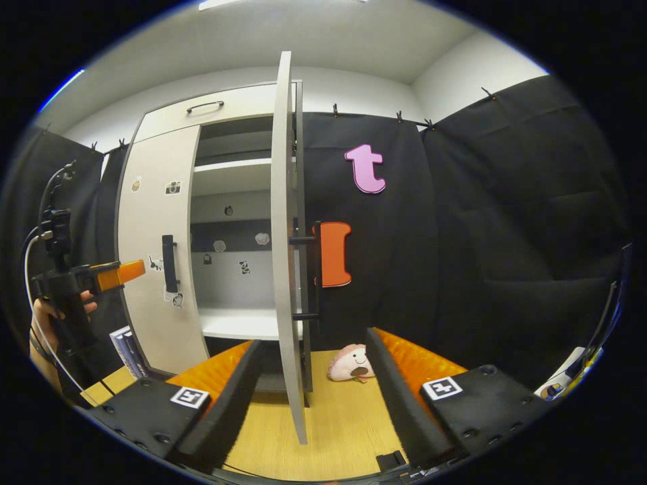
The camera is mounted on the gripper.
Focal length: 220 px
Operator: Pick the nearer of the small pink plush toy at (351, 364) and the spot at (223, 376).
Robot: The spot at (223, 376)
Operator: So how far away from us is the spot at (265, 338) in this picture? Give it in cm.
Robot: 47.0 cm
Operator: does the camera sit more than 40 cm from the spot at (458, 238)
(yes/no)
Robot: Yes
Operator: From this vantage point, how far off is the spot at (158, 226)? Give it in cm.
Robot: 41.6 cm
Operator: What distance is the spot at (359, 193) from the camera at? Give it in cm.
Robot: 98.8 cm
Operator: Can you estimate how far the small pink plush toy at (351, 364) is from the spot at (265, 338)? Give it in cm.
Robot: 38.8 cm
